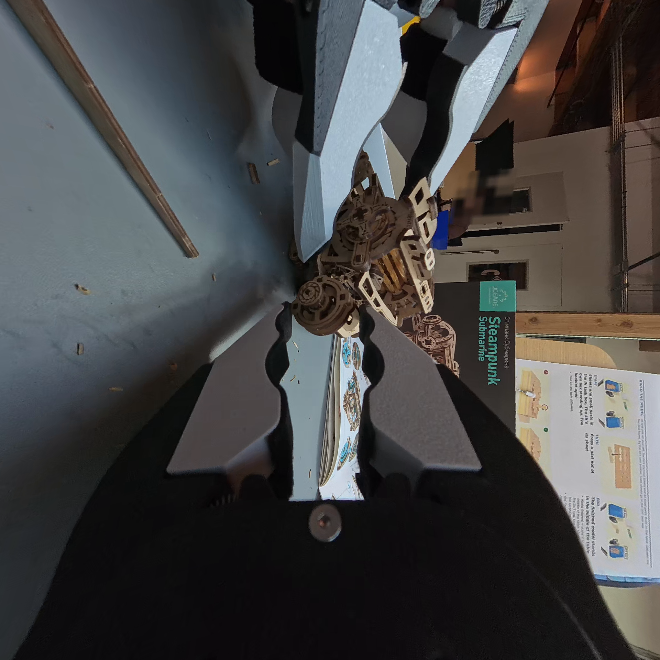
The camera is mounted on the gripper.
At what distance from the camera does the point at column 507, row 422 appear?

32.3 cm

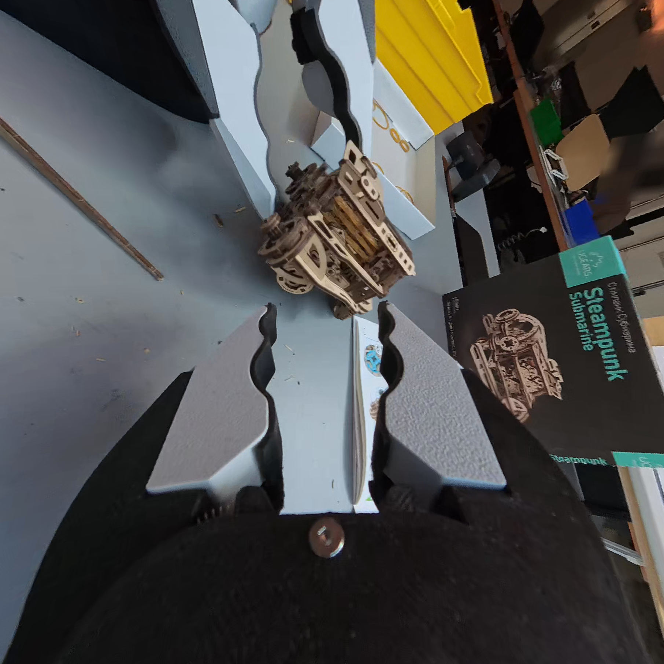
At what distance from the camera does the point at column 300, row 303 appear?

23.5 cm

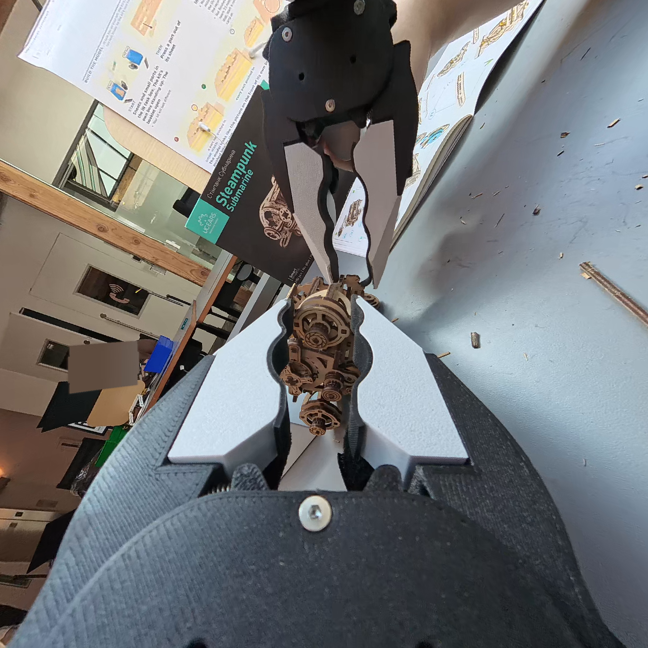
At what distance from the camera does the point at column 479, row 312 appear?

16.6 cm

